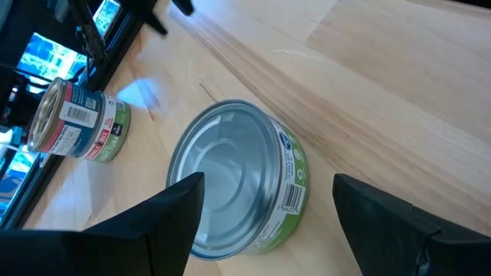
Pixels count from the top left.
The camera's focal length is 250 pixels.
What's the horizontal offset of the tin at pixel x=238, y=146 from the tool tip in this view?
Left 0.015 m
Compute the up-down displacement of the tin at pixel x=238, y=146 from the gripper's pointing axis in the gripper frame.
Up 0.008 m
Teleop check — nudging the hand 0.04 m forward, would it still be short of the tin at pixel x=238, y=146?
a. Yes b. No
b
